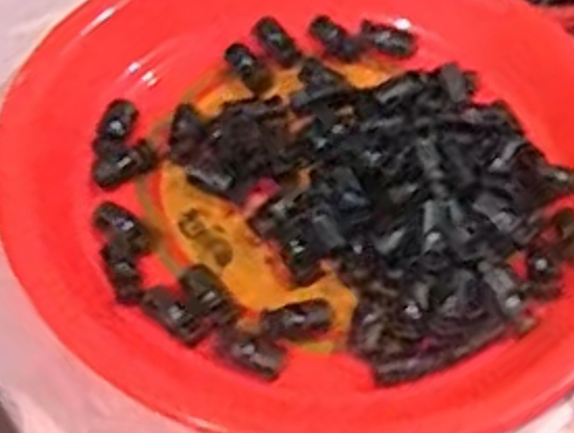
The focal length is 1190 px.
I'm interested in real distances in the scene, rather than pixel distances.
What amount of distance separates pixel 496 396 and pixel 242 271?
109mm

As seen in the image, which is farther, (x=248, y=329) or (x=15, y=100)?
(x=15, y=100)

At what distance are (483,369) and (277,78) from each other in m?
0.163

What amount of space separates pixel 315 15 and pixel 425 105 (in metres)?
0.075

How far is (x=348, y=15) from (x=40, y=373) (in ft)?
0.708

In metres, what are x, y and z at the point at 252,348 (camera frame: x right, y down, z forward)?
(-0.013, 0.049, 0.442)

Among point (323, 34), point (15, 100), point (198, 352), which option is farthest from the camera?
point (323, 34)

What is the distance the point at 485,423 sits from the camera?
0.421m

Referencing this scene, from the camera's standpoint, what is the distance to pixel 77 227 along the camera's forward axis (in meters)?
0.464

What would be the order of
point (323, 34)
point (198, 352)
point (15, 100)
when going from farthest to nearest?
point (323, 34), point (15, 100), point (198, 352)

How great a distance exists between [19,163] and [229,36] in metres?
0.116

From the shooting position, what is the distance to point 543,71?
52.9 cm

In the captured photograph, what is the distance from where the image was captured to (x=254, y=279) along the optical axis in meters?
0.461

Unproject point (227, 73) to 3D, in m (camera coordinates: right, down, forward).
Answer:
(-0.026, -0.063, 0.529)

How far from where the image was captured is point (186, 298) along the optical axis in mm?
451

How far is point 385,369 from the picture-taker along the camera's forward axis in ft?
1.447

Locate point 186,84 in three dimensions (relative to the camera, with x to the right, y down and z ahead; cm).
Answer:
(-4.5, -5.8, 52.6)

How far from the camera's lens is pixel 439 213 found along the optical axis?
458 millimetres

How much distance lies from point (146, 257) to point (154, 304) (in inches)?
0.82

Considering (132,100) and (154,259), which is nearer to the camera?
(154,259)

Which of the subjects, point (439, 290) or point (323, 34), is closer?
point (439, 290)

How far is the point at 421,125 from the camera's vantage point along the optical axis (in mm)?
492

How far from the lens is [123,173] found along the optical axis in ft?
1.596
